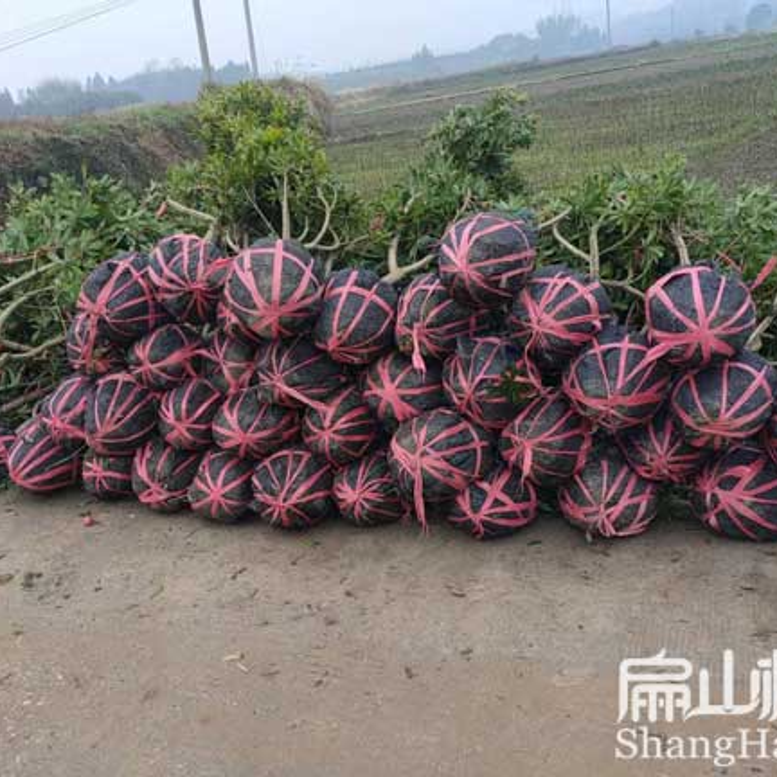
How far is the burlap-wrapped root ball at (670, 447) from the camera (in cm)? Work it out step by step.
Edge pixels: (635, 427), (688, 480)
Physical size ≈ 28.8 cm
Size in pixels = √((688 − 635)² + (480 − 427)²) = 75 px
Focal length ≈ 830 px
Distance = focal length × physical size / size in pixels = 830 × 28.8 / 75 = 318.7 cm
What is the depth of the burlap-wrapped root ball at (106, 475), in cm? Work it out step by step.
Edge pixels: (80, 475), (132, 475)
Physical size ≈ 25.6 cm
Size in pixels = 132 − 80 = 52 px
Distance = focal length × physical size / size in pixels = 830 × 25.6 / 52 = 408.6 cm
